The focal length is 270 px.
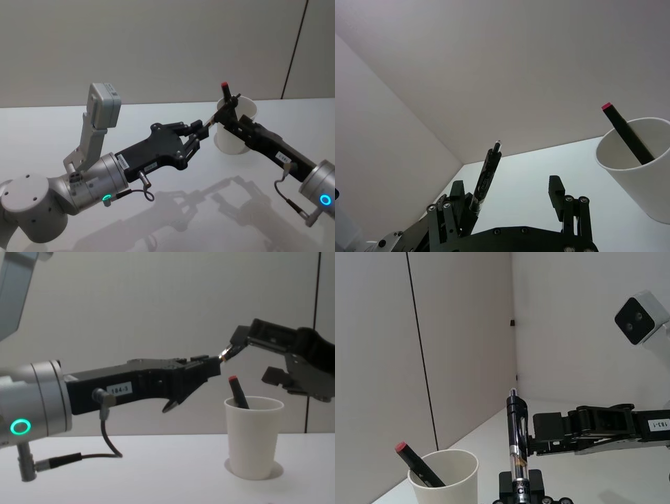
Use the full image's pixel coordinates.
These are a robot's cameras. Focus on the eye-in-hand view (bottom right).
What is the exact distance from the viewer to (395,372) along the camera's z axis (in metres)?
0.480

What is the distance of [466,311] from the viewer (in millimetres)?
636

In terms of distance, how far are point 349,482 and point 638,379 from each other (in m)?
0.695

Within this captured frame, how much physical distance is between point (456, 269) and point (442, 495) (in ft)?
1.539

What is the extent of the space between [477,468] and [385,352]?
10.23 inches

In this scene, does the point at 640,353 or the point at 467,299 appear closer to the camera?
the point at 467,299

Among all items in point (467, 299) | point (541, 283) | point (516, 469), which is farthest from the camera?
point (541, 283)

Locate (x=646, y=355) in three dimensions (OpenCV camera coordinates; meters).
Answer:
(0.377, -0.059, 0.692)

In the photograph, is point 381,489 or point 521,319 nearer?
point 381,489

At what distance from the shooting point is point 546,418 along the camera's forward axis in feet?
0.596

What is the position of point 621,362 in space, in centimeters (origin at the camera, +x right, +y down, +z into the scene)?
(32.4, -4.1, 72.6)

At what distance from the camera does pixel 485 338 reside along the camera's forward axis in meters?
0.719

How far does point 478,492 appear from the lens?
1.505ft

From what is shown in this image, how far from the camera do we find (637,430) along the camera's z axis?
0.215 meters

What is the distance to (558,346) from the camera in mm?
794

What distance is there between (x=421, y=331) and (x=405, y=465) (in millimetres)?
256

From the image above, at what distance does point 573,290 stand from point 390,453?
594 mm

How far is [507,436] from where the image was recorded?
2.196 ft

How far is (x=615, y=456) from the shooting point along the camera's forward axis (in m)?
0.557

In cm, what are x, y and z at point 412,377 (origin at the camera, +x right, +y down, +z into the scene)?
(-16.9, -0.1, 51.5)

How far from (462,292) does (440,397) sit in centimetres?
24.3

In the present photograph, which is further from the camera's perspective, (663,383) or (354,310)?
(663,383)

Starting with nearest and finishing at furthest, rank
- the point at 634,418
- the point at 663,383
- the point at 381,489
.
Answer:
the point at 634,418 → the point at 381,489 → the point at 663,383
